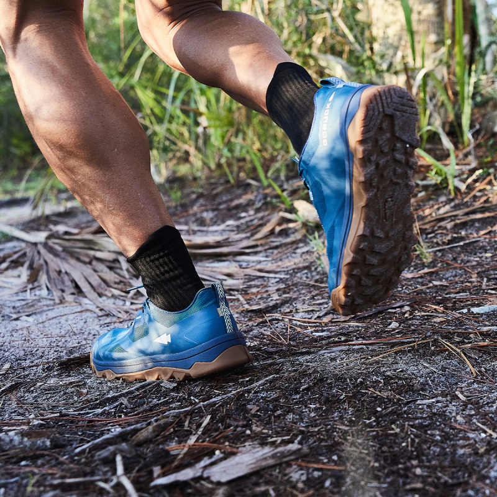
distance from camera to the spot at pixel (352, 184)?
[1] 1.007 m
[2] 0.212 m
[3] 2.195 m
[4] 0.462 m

[1]

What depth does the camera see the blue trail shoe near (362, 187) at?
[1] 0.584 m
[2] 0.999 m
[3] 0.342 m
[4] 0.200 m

[2]

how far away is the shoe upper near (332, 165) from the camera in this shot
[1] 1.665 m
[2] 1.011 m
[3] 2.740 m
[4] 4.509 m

[2]

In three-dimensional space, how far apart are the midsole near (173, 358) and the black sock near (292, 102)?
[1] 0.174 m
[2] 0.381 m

[2]

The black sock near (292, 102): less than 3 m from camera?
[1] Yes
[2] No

[1]

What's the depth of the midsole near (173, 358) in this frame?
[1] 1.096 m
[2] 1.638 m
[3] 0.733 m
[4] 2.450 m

[1]

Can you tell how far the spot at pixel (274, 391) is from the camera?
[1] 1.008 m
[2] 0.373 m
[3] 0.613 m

[1]

